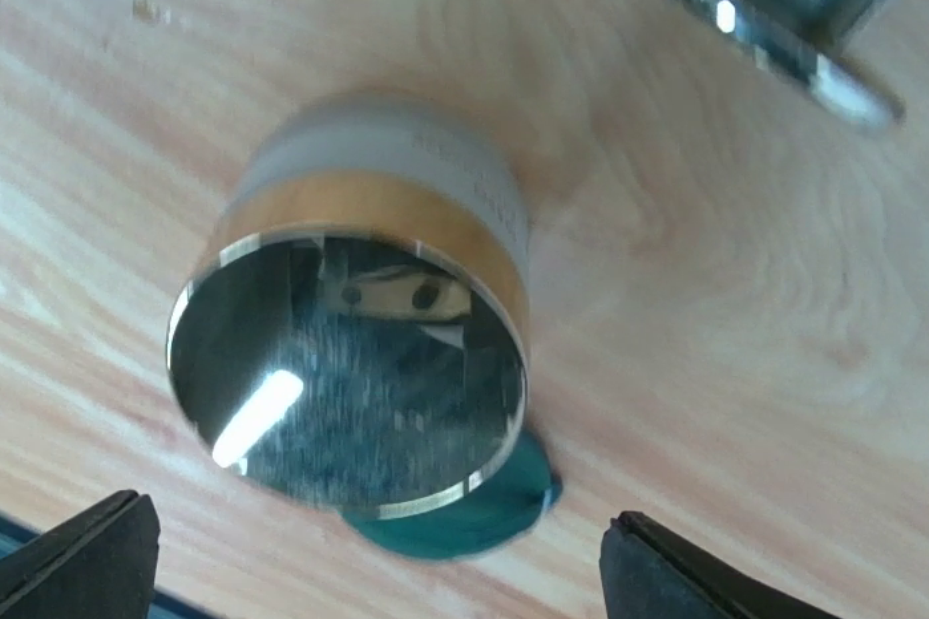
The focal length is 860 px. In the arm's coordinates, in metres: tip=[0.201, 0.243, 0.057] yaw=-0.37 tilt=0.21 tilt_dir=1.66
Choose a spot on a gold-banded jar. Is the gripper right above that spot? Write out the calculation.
Gold-banded jar: pixel (348, 360)
Spot straight below the gripper: (376, 524)
Error right in the image ≈ -0.003 m
Error up in the image ≈ 0.035 m
Image right, in the arm's axes = (cos(yaw), sin(yaw)) = (cos(-0.37), sin(-0.37)) = (0.932, -0.362)
Image up, in the arm's axes = (-sin(yaw), cos(yaw)) = (0.362, 0.932)
Move = error right · image right + error up · image up = -0.003 · (0.932, -0.362) + 0.035 · (0.362, 0.932) = (0.010, 0.034) m
Target = tip + move = (0.201, 0.243) + (0.010, 0.034) = (0.211, 0.277) m
Distance to move = √(0.010² + 0.034²) = 0.035 m
Lined up (within 0.02 m)? 0.035 ≥ 0.02, so no
